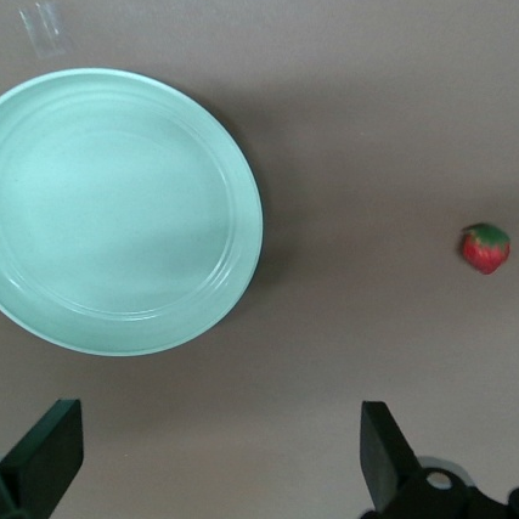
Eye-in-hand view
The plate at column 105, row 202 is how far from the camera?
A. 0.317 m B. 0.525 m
A
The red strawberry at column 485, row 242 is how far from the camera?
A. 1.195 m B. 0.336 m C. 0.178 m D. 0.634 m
B
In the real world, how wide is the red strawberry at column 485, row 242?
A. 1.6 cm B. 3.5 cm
B
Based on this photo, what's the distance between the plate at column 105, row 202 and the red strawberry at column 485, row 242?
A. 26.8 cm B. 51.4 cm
A
